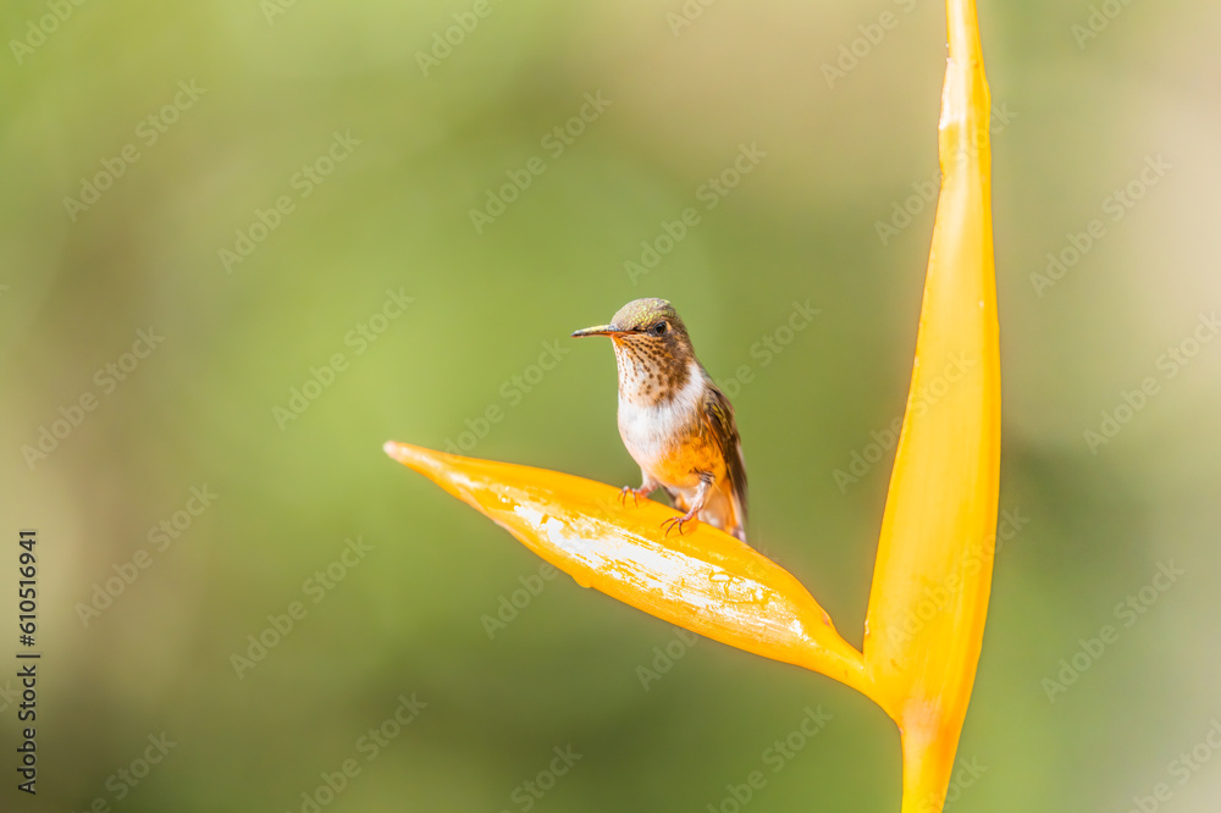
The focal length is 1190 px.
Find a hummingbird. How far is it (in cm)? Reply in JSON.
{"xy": [675, 419], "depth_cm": 30.3}
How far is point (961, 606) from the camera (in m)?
0.220
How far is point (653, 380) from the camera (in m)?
0.298
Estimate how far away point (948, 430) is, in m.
0.221
